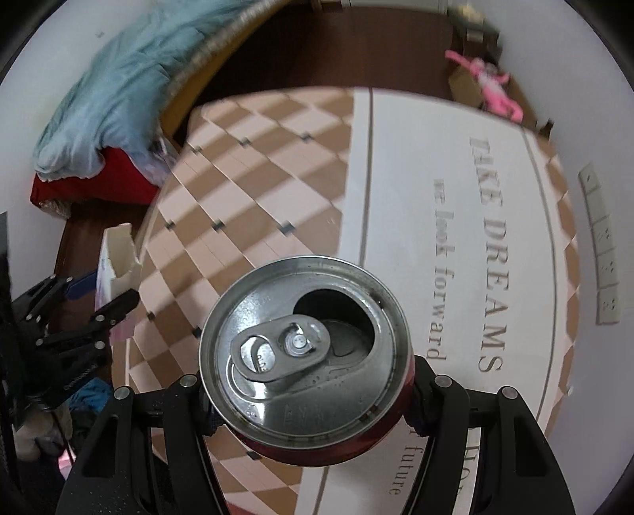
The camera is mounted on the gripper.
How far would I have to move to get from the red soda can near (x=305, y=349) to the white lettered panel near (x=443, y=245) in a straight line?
18.3 centimetres.
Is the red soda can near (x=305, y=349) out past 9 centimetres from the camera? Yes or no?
No.
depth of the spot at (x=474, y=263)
19.2 centimetres.
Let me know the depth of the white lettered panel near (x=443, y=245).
20.2 centimetres.
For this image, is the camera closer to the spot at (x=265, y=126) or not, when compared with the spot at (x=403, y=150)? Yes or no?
No.
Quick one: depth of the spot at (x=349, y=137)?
24.6 centimetres.
